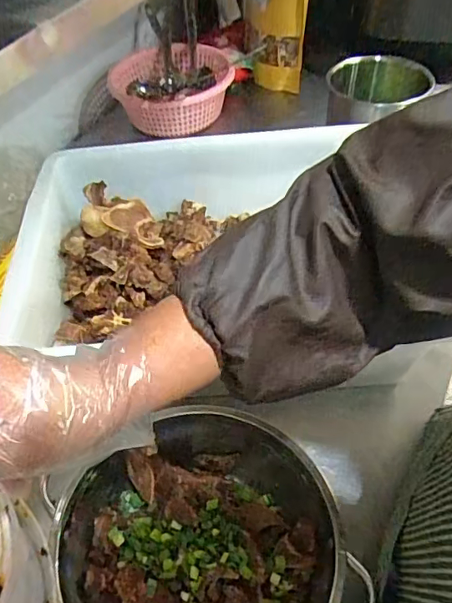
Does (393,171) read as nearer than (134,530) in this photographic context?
Yes

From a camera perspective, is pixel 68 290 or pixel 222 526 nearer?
pixel 222 526

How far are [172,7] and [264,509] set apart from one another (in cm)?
125.1

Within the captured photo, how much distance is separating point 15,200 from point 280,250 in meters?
0.621

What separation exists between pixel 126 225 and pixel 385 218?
0.494m

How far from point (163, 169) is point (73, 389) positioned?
0.602m

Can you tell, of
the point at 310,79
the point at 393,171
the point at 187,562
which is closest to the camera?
the point at 393,171

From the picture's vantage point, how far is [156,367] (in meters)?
0.287

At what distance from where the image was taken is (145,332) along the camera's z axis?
0.297 metres

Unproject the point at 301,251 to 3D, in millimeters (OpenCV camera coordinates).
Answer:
(45, -29, 302)

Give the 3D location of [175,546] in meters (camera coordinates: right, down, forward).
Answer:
(-0.049, 0.235, 0.457)

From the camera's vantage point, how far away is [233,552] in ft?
1.445

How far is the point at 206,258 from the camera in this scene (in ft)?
1.020

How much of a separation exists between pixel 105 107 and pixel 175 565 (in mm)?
1031

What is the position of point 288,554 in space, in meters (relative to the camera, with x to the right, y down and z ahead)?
(0.059, 0.240, 0.455)

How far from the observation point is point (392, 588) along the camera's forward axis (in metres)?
0.404

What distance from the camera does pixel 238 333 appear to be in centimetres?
29.0

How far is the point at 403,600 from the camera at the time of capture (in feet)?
1.298

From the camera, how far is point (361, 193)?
11.26 inches

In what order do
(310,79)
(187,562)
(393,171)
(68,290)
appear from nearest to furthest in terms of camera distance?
(393,171) → (187,562) → (68,290) → (310,79)

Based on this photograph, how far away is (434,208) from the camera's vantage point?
0.255 meters

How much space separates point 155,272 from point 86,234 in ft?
0.387

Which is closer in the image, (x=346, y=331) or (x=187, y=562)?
(x=346, y=331)
